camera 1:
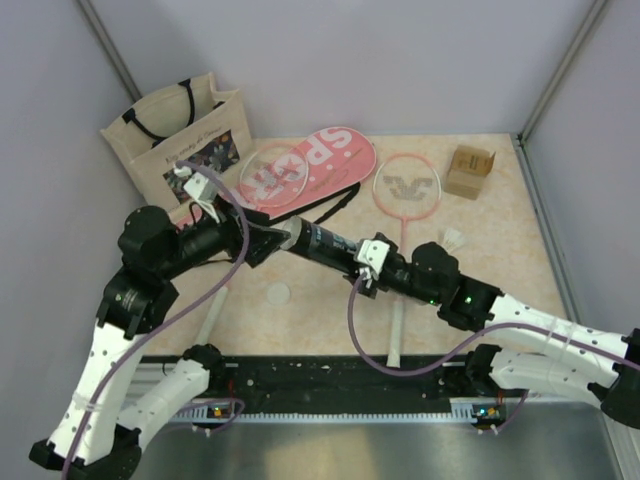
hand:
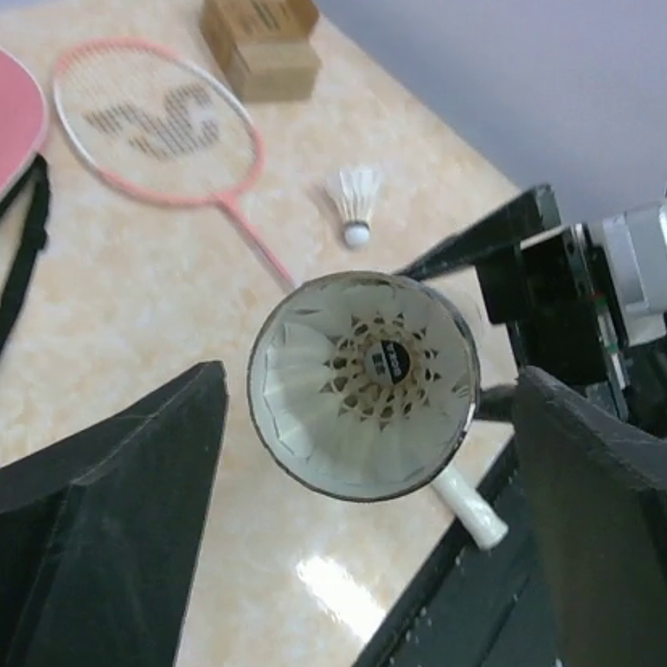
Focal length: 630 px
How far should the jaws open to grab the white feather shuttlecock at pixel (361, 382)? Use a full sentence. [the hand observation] The width across the white feather shuttlecock at pixel (361, 382) works out to 0.067 meters.
